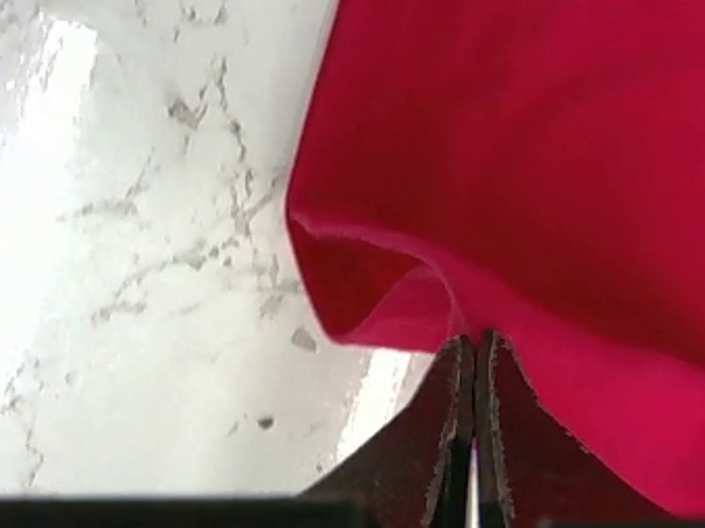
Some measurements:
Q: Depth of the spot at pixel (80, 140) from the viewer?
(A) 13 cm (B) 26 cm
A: B
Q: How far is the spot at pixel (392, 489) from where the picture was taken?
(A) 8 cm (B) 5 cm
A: A
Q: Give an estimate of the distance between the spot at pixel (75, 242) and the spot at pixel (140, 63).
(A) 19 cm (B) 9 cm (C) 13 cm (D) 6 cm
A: D
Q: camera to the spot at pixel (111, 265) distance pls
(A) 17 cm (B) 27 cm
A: B
